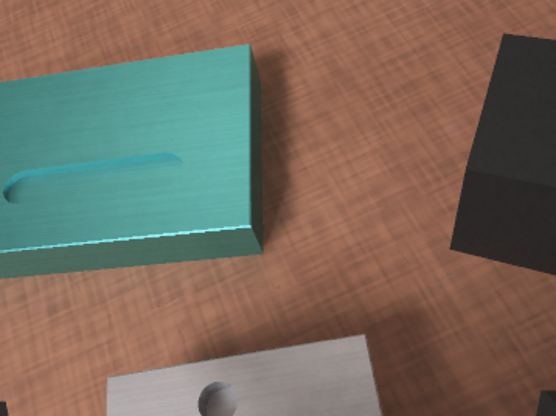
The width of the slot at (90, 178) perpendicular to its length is 1.5 centimetres.
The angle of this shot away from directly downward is 31 degrees.
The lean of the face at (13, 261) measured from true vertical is 0 degrees.
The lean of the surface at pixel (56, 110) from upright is 90 degrees.
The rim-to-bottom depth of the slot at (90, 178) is 0.3 centimetres.
